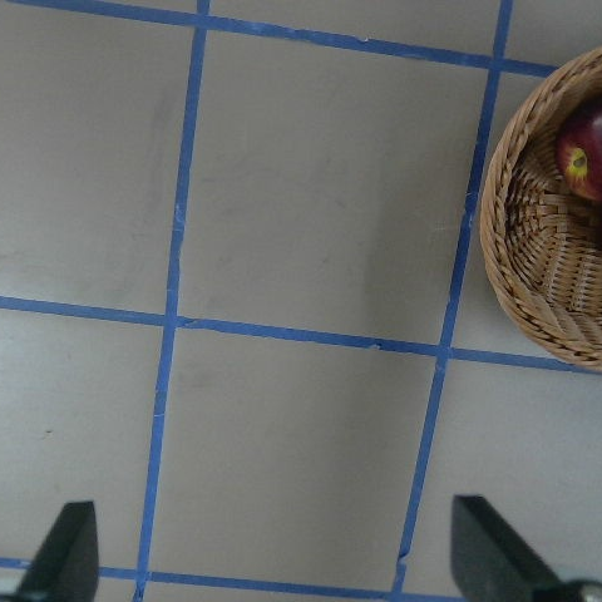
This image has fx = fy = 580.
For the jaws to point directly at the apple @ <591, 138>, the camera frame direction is up.
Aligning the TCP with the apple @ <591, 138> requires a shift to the right.
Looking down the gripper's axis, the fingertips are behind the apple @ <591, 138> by 274 millimeters.
